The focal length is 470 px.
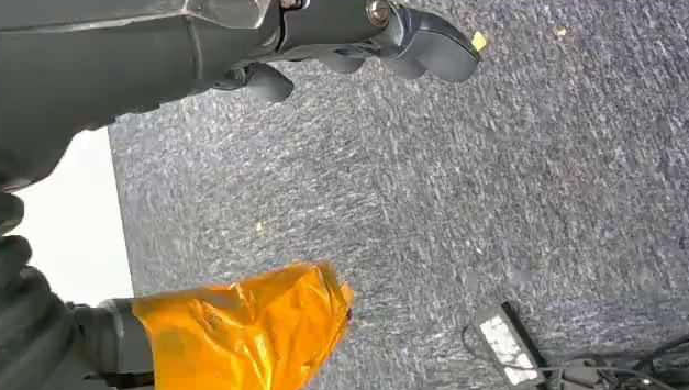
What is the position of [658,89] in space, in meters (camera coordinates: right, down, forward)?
(0.373, -0.126, 0.546)

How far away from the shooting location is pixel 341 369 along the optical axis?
2.779ft

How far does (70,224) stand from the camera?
1222 millimetres

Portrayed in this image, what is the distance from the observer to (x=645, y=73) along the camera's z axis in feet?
1.818

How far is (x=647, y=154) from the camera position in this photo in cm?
55.4

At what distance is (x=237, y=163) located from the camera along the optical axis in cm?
102.3

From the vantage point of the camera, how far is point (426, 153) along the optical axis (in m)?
0.738

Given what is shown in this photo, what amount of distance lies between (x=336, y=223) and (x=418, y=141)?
0.217 m

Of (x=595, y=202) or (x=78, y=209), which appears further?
(x=78, y=209)

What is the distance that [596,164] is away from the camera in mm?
589

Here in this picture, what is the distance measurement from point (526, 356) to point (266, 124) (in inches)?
25.21

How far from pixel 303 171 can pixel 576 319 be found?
0.524 meters

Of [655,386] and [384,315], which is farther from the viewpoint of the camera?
[384,315]

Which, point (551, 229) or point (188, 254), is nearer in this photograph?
point (551, 229)

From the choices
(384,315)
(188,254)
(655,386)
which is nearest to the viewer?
(655,386)

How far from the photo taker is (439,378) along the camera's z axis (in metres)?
0.727

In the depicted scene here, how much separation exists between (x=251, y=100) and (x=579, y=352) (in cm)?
75.5

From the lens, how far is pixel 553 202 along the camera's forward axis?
622mm

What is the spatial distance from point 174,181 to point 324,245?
20.02 inches

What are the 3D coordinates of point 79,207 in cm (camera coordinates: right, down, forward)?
(-70.2, 3.1, 125.1)

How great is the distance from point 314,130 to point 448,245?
1.106 feet

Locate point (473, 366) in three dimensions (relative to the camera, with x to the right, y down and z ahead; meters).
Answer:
(0.189, 0.252, 0.693)

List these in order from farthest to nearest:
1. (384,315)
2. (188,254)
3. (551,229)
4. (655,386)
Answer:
1. (188,254)
2. (384,315)
3. (551,229)
4. (655,386)
